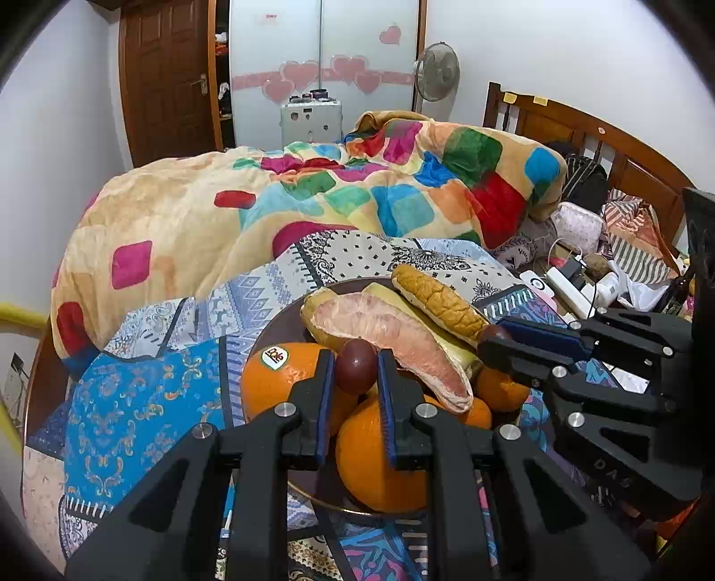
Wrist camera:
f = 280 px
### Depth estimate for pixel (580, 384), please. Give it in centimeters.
It's 8.1 centimeters away.

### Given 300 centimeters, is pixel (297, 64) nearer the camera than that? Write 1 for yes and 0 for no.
1

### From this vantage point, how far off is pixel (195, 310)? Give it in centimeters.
I'd estimate 32.2 centimeters.

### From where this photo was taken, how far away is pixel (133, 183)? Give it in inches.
About 17.4 inches from the camera.

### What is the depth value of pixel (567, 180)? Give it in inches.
Its depth is about 29.5 inches.

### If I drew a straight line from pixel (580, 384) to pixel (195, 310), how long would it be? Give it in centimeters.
39.4 centimeters or so.

